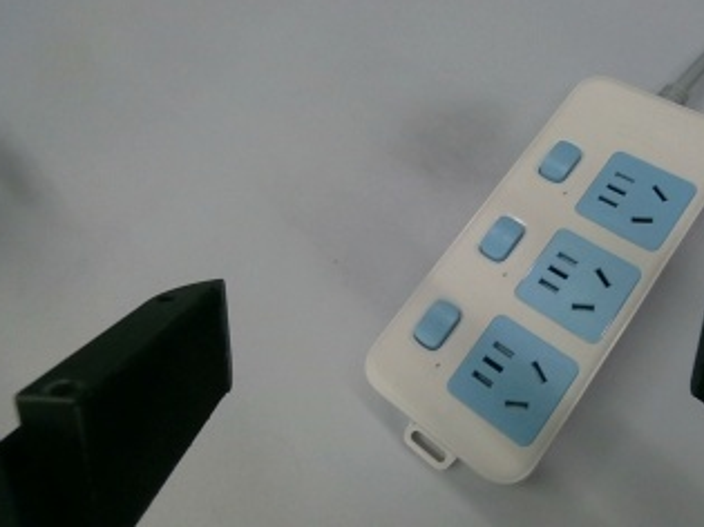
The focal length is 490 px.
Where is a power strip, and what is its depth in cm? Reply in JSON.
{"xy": [495, 342], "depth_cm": 17.3}
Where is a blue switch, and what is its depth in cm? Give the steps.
Position in the image: (439, 320)
Opposite edges: (423, 345), (450, 304)
Apparent size = √((450 - 423)² + (345 - 304)²) = 49 px
Real size ≈ 1.8 cm
Depth = focal length · real size / apparent size = 490 · 1.8 / 49 = 18.0 cm
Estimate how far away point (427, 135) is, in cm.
25.1
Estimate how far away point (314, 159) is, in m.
0.259
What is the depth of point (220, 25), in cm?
32.2
